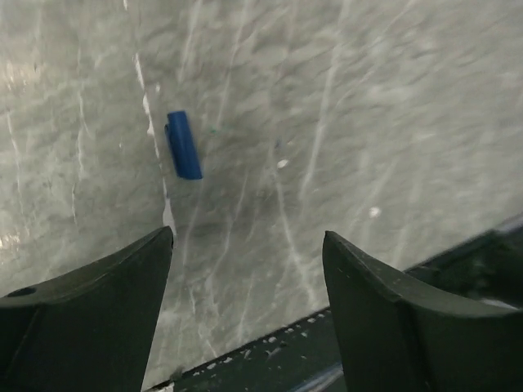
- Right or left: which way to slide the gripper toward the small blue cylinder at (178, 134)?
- Left
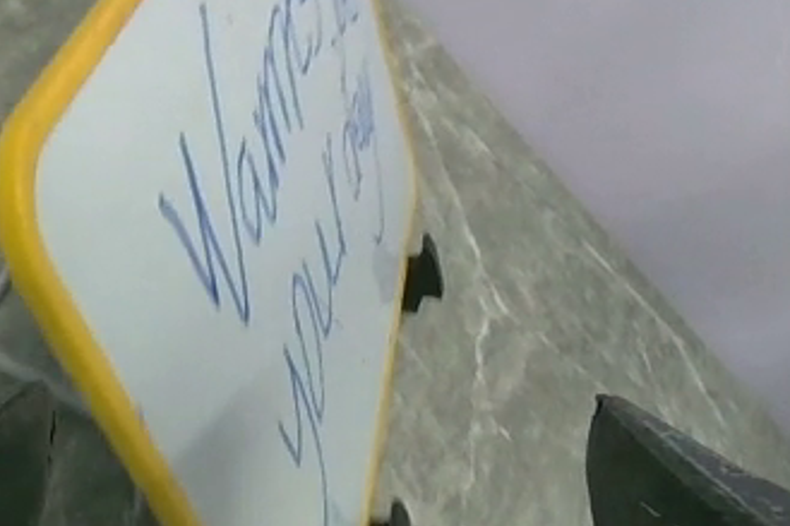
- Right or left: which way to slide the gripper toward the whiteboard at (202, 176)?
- Left
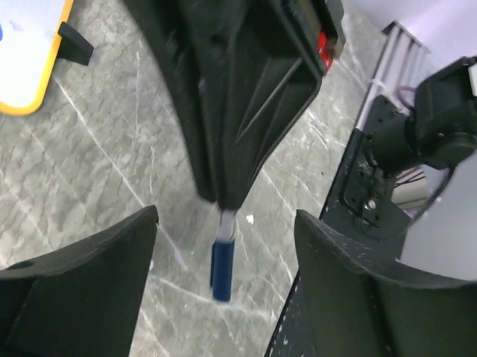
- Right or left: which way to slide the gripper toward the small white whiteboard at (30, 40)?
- Left
